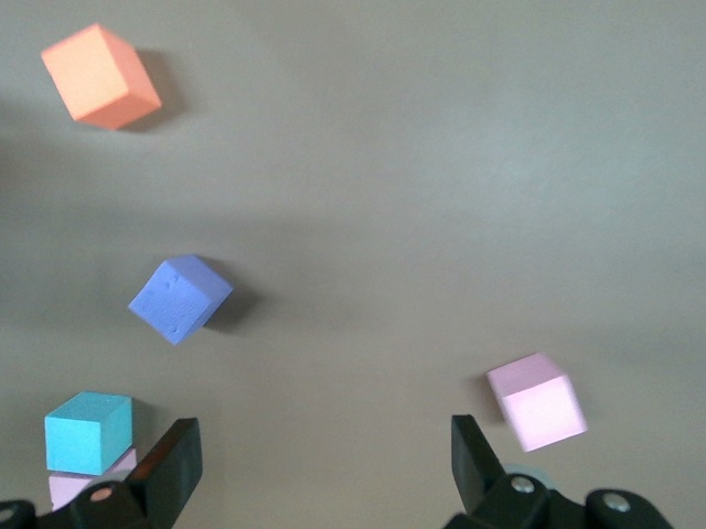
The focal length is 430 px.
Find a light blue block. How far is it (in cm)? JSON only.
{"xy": [89, 429], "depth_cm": 43.5}
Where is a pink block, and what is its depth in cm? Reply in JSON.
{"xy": [533, 390], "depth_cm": 39.9}
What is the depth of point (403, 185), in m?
0.434
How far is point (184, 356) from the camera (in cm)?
47.8
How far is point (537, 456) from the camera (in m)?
0.472
